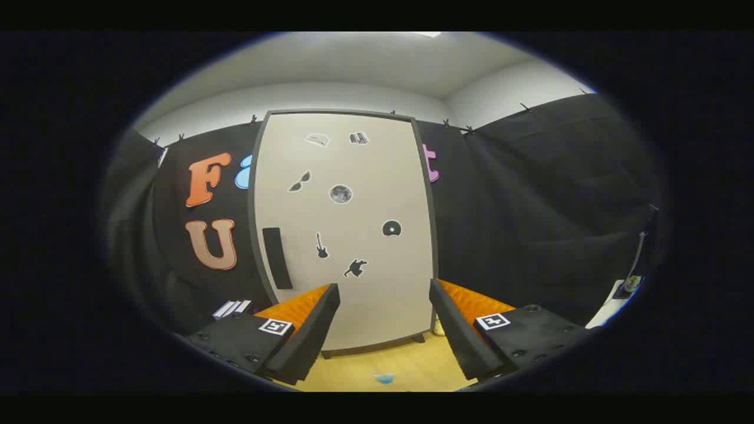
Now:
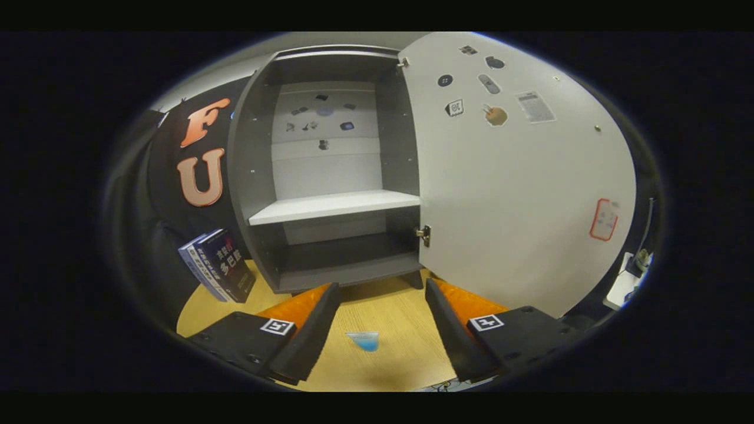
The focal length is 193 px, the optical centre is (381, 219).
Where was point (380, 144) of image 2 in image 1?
hidden
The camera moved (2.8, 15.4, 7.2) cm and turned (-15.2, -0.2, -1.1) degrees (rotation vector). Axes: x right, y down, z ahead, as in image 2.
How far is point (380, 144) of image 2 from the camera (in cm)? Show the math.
In image 1: hidden, so can't triangulate
Depth by eye ≈ 63.1 cm
